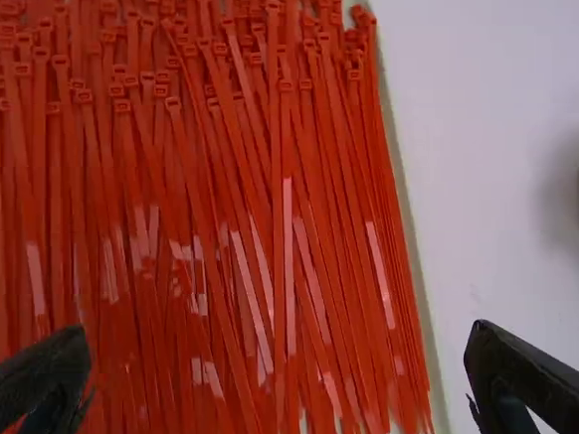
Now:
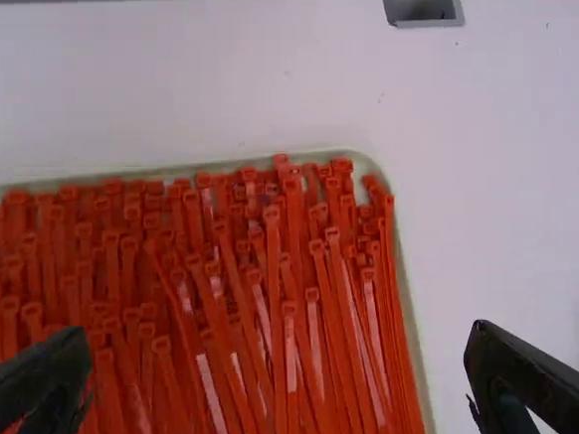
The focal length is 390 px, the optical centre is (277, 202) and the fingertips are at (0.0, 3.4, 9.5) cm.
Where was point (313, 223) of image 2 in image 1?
[308, 28]
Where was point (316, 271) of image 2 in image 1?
[309, 66]
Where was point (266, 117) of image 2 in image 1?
out of view
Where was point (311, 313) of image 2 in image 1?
[305, 99]
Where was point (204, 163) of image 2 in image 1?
out of view
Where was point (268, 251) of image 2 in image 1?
[268, 41]
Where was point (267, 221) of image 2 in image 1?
[269, 11]
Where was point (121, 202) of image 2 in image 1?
out of view
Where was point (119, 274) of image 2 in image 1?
[138, 45]
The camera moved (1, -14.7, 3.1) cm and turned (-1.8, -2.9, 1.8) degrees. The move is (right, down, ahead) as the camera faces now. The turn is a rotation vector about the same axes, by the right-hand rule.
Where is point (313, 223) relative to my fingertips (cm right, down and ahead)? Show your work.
Same point in image 1: (308, 28)
Lens distortion: small
Corrected for the turn = (308, 28) rotated by (1.8, 2.9, -1.8) degrees = (323, 11)
Shift in y = 11 − 223 = -212 px
Pixels from centre = 11 − 202 = -191 px
Depth = (focal length × move down − pixels from centre × move ahead) ÷ shift = (390 × (-14.7) − (-191) × 3.1) ÷ (-212) = (-5733 − (-592.1)) ÷ (-212) = -5140.9 ÷ (-212) = 24.2 cm
Right of the camera = (x − centre x) × depth ÷ focal length = (313 − 277) × 24.2 ÷ 390 = 2.2 cm
Down from the camera = (y − centre y) × depth ÷ focal length = (223 − 202) × 24.2 ÷ 390 = 1.3 cm
Offset = (right, down, depth) − fingertips = (2.2, 1.3, 24.2) − (0.0, 3.4, 9.5) = (2.2, -2.1, 14.7) cm
If I closed now, would that point be between the fingertips? no
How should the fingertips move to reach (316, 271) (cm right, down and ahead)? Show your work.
Same point in image 1: (309, 66)
Lens distortion: small
Corrected for the turn = (309, 66) rotated by (1.8, 2.9, -1.8) degrees = (325, 50)
Shift in y = 50 − 271 = -221 px
Pixels from centre = 50 − 202 = -152 px
Depth = (focal length × move down − pixels from centre × move ahead) ÷ shift = (390 × (-14.7) − (-152) × 3.1) ÷ (-221) = (-5733 − (-471.2)) ÷ (-221) = -5261.8 ÷ (-221) = 23.8 cm
Right of the camera = (x − centre x) × depth ÷ focal length = (316 − 277) × 23.8 ÷ 390 = 2.4 cm
Down from the camera = (y − centre y) × depth ÷ focal length = (271 − 202) × 23.8 ÷ 390 = 4.2 cm
Offset = (right, down, depth) − fingertips = (2.4, 4.2, 23.8) − (0.0, 3.4, 9.5) = (2.4, 0.8, 14.3) cm
If I closed now, would that point be between the fingertips? no
